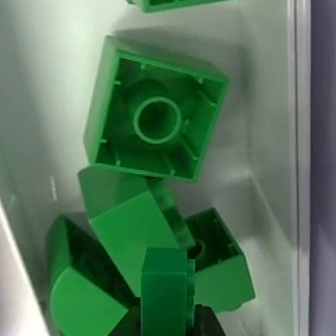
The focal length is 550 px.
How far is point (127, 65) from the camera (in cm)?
14.3
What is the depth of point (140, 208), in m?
0.153
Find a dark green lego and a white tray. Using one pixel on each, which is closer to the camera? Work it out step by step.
Dark green lego: at (166, 283), depth ≈ 12.4 cm
White tray: at (297, 127), depth ≈ 14.5 cm
Comparison: 12.4 < 14.5
Closer to the camera: dark green lego
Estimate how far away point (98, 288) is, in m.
0.163
